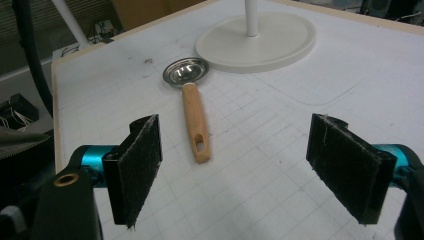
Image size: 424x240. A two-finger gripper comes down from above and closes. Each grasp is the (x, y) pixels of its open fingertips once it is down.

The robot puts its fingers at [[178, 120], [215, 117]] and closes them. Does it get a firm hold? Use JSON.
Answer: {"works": true}

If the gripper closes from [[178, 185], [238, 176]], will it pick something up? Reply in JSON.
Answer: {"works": false, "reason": "misses"}

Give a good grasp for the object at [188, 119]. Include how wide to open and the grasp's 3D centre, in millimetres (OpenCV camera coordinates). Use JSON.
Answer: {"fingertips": [[178, 126], [214, 116]], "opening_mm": 45, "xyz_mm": [-19, 3, 262]}

